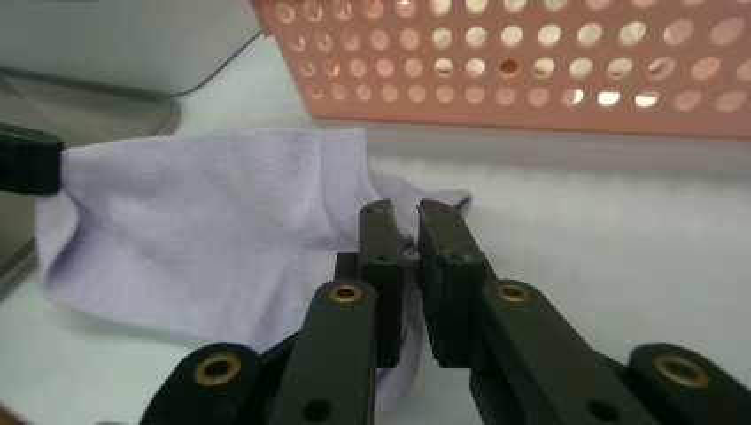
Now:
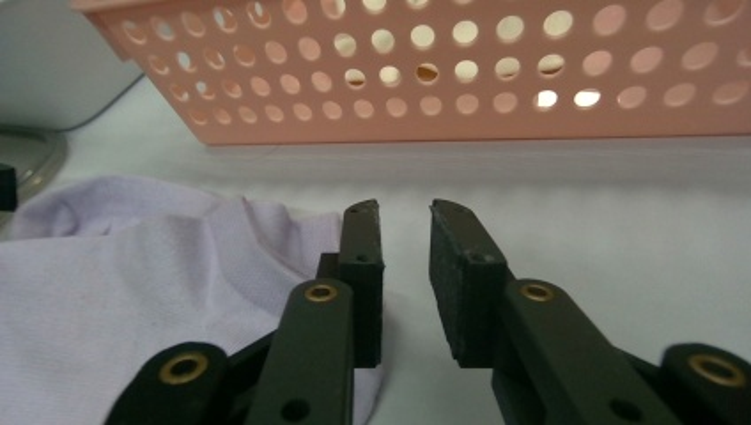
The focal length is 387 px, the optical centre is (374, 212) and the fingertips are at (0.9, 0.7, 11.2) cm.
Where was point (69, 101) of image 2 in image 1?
[184, 70]
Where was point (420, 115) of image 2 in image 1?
[494, 104]
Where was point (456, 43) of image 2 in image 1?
[539, 43]
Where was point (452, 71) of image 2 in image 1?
[531, 67]
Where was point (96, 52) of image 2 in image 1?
[212, 22]
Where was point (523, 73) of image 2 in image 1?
[593, 73]
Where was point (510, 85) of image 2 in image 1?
[580, 83]
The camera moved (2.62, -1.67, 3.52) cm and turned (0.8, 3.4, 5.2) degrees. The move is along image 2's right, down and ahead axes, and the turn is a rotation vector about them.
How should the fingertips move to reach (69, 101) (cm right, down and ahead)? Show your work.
Match in image 1: (184, 70)
Lens distortion: small
Without the rotation = (184, 70) rotated by (-0.8, -3.4, -5.2) degrees = (143, 91)
Shift in x = 143 − 69 = 74 px
Pixels from centre = 143 − 374 = -231 px
Depth = (focal length × move right − pixels from centre × move ahead) / shift = (387 × 2.62 − (-231) × 3.52) / 74 = (1013.94 − (-813.12)) / 74 = 1827.06 / 74 = 24.7 cm
Right of the camera ≈ -19.7 cm
Down from the camera ≈ -7.1 cm
Offset = (right, down, depth) − fingertips = (-19.7, -7.1, 24.7) − (0.9, 0.7, 11.2) = (-20.6, -7.8, 13.5) cm
If I closed now, would that point be between the fingertips? no
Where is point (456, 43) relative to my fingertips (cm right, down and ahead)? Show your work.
Match in image 1: (539, 43)
Lens distortion: small
Without the rotation = (539, 43) rotated by (-0.8, -3.4, -5.2) degrees = (496, 40)
Shift in x = 496 − 456 = 40 px
Pixels from centre = 496 − 374 = 122 px
Depth = (focal length × move right − pixels from centre × move ahead) / shift = (387 × 2.62 − 122 × 3.52) / 40 = (1013.94 − 429.44) / 40 = 584.5 / 40 = 14.6 cm
Right of the camera = (x − centre x) × depth / focal length = (456 − 374) × 14.6 / 387 = 3.1 cm
Down from the camera = (y − centre y) × depth / focal length = (43 − 212) × 14.6 / 387 = -6.4 cm
Offset = (right, down, depth) − fingertips = (3.1, -6.4, 14.6) − (0.9, 0.7, 11.2) = (2.2, -7.1, 3.4) cm
If I closed now, would that point be between the fingertips? no
